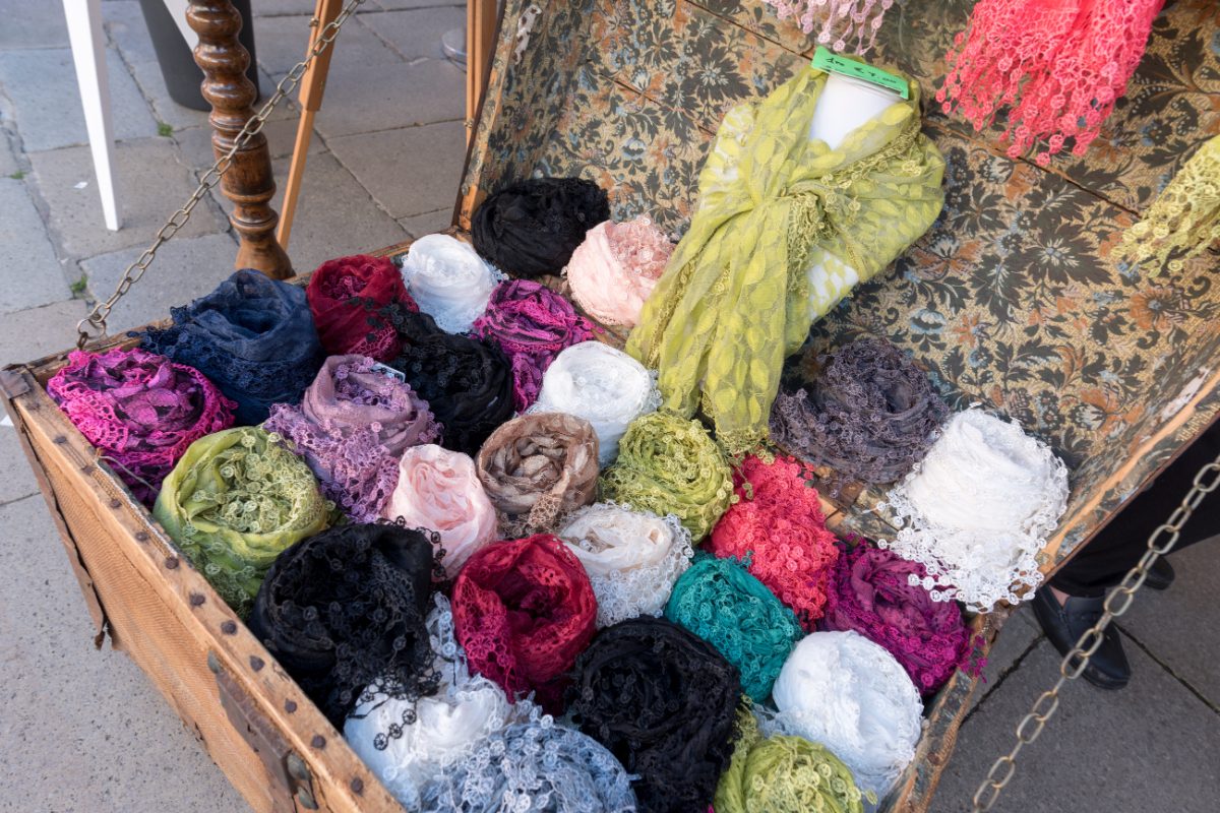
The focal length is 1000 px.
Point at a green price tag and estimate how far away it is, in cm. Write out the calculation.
Location: (859, 71)
Endpoints: (813, 54), (909, 89)
Size in pixels = sqrt((909 - 813)^2 + (89 - 54)^2) = 102 px
Actual size: about 11.0 cm
Depth = focal length * actual size / size in pixels = 1000 * 11.0 / 102 = 107.8 cm
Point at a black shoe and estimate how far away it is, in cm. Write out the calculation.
Location: (1076, 627)
Endpoints: (1038, 590), (1126, 684)
Size in pixels = sqrt((1126 - 1038)^2 + (684 - 590)^2) = 129 px
Actual size: about 20.0 cm
Depth = focal length * actual size / size in pixels = 1000 * 20.0 / 129 = 155.0 cm
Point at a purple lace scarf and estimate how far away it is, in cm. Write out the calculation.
Location: (139, 411)
Endpoints: (51, 379), (225, 428)
Size in pixels = sqrt((225 - 51)^2 + (428 - 379)^2) = 181 px
Actual size: about 18.9 cm
Depth = focal length * actual size / size in pixels = 1000 * 18.9 / 181 = 104.4 cm
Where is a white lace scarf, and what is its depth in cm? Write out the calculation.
Location: (978, 511)
Endpoints: (952, 599), (1005, 421)
Size in pixels = sqrt((1005 - 952)^2 + (599 - 421)^2) = 186 px
Actual size: about 20.2 cm
Depth = focal length * actual size / size in pixels = 1000 * 20.2 / 186 = 108.6 cm
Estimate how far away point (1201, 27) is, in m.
0.93
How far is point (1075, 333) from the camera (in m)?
1.08
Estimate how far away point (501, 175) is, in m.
1.44
